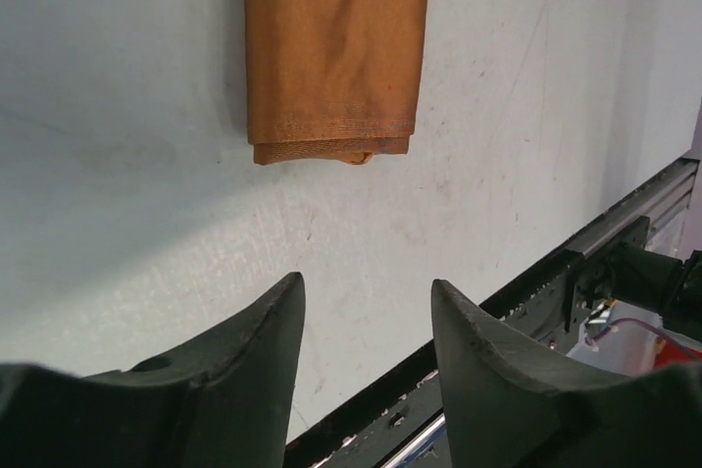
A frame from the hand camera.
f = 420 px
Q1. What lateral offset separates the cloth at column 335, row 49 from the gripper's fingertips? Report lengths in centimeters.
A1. 1.2cm left

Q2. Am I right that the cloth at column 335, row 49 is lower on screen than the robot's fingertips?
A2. No

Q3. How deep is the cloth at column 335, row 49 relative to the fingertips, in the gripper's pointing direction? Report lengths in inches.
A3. Roughly 3.1in

